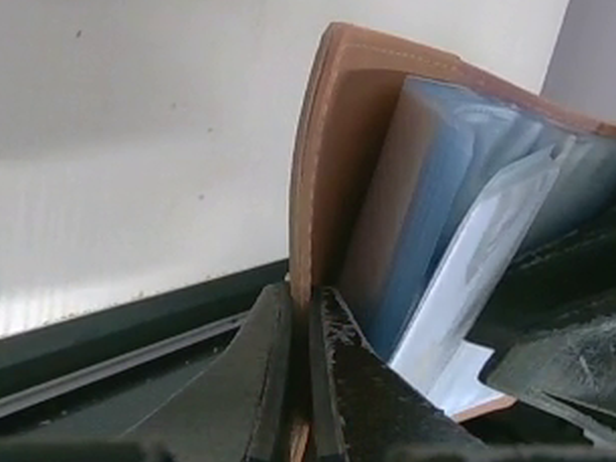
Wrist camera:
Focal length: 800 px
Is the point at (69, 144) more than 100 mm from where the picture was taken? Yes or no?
Yes.
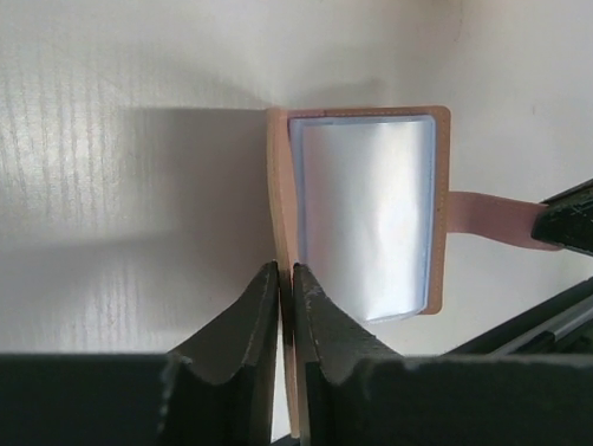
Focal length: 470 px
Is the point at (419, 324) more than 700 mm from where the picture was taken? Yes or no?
No.
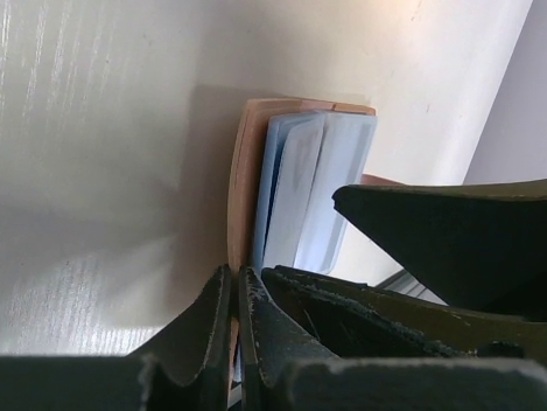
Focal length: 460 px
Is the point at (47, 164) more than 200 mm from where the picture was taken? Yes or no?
No.
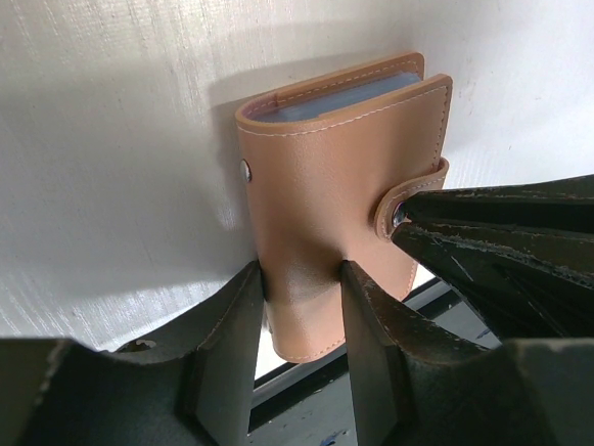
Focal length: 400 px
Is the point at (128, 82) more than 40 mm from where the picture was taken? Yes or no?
Yes.
